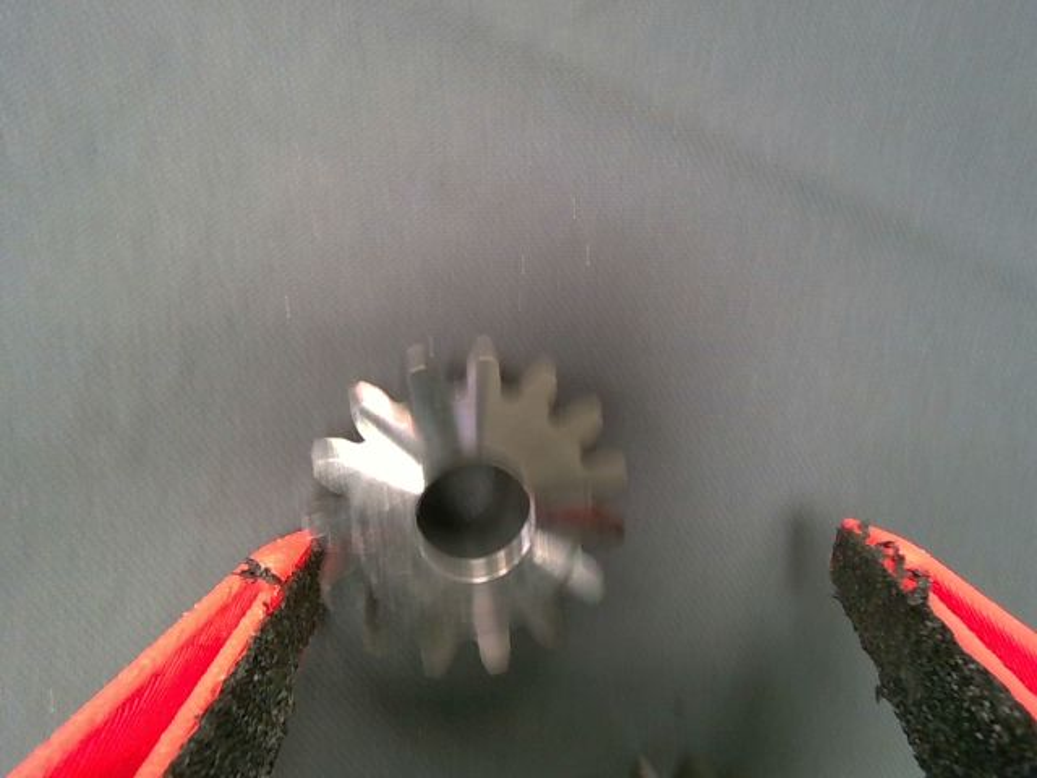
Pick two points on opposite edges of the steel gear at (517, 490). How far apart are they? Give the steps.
Real size ≈ 4.0 cm
Edges: (348, 544), (622, 457)
Apparent size = √((622 − 348)² + (544 − 457)²) = 287 px
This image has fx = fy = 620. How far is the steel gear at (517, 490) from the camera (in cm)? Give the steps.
Depth = focal length × real size ÷ apparent size = 620 × 4.0 ÷ 287 = 8.6 cm
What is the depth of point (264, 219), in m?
0.098
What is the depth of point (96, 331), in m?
0.094
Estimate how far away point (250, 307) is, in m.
0.099
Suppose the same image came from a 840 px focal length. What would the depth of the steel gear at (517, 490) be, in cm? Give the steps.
Depth = focal length × real size ÷ apparent size = 840 × 4.0 ÷ 287 = 11.7 cm
